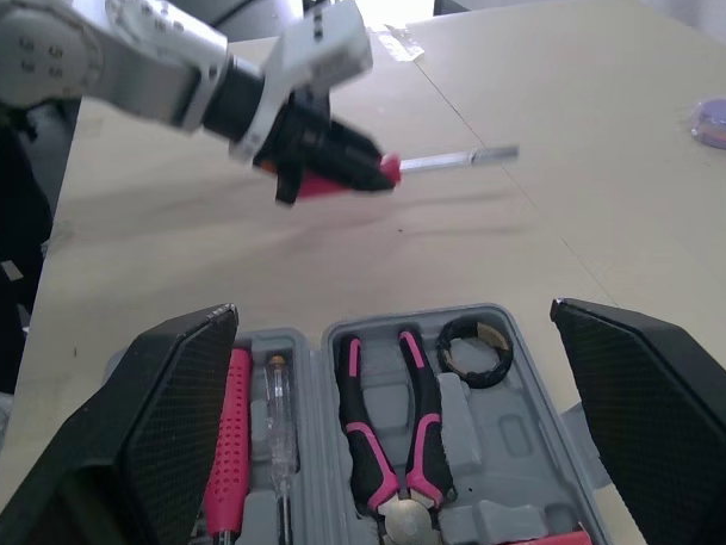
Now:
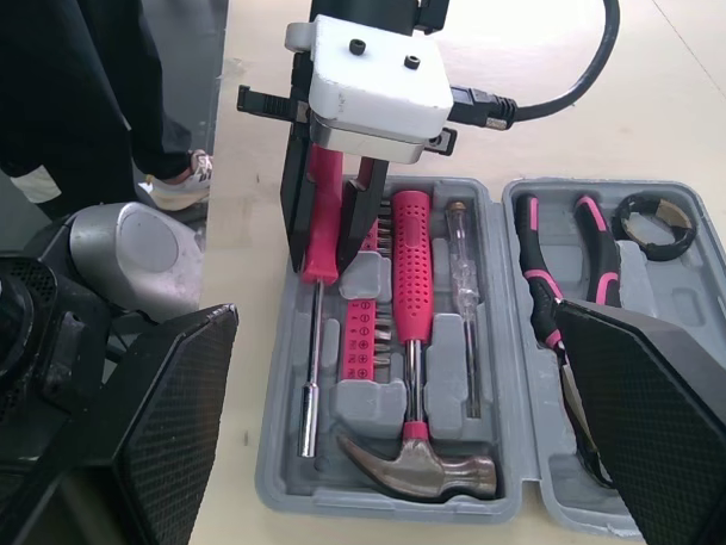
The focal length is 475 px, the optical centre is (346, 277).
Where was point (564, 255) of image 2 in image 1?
[389, 397]
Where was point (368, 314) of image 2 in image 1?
hidden
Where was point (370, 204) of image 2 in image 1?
hidden
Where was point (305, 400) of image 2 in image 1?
out of view
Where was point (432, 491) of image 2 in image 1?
out of view
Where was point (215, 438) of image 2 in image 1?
on the gripper
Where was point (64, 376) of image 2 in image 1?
out of view
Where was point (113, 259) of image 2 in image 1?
out of view
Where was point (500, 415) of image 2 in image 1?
out of view
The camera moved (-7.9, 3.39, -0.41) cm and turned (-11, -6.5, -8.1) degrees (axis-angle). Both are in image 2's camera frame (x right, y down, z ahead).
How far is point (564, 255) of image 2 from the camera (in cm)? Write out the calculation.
Same point in image 1: (389, 397)
Lens distortion: small
With the camera's turn undone = (389, 397) rotated by (11, 6.5, 8.1) degrees = (431, 313)
Disparity in x = 431 - 564 = -133 px
Pixels from centre = 431 - 346 = 85 px
Depth = (focal length * move right - pixels from centre * move ahead) / disparity = (475 * (-7.9) - 85 * (-0.41)) / (-133) = (-3752.5 - (-34.85)) / (-133) = -3717.65 / (-133) = 28.0 cm
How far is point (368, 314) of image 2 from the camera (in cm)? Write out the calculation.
Same point in image 1: hidden, so can't triangulate
Depth by eye ~ 25.1 cm
